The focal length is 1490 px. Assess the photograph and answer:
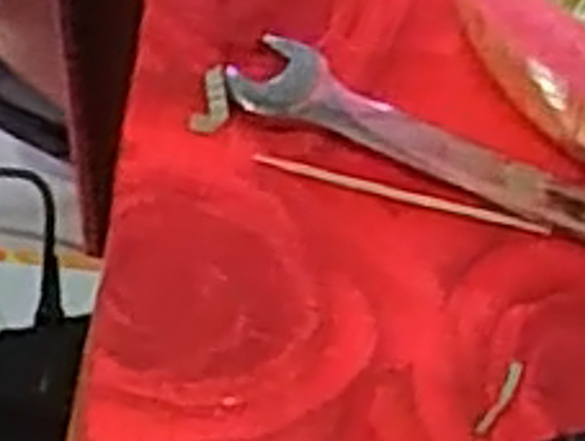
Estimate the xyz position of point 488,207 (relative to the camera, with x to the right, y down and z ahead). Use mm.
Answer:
(41, -3, 323)

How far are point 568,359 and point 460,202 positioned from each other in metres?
0.044

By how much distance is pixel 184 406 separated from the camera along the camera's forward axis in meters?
0.285

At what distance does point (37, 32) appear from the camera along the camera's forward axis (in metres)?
0.872

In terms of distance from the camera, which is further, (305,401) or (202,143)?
(202,143)

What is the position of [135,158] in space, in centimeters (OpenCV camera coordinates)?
(-3.3, -1.3, 31.6)

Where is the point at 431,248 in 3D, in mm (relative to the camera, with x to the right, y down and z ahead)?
(29, 6, 314)

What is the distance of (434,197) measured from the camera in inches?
12.74

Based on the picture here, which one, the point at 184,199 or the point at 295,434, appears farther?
the point at 184,199

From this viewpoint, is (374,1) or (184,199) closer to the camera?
(184,199)

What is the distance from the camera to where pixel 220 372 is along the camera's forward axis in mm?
290

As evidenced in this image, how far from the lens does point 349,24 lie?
346 mm

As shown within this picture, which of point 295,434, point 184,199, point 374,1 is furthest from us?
point 374,1

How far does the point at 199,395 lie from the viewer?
28.6 cm

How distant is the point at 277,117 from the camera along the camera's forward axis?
1.086 feet

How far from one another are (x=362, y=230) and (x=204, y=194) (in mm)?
34

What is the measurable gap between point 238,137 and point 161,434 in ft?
0.249

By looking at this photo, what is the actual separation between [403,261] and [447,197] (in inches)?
0.81

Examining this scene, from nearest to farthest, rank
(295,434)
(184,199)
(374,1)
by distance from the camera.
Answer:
(295,434) → (184,199) → (374,1)

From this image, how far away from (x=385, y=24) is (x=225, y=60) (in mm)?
39

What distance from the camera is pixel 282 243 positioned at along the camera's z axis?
1.018 ft

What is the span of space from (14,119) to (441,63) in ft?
1.893

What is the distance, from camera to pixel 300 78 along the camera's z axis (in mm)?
336
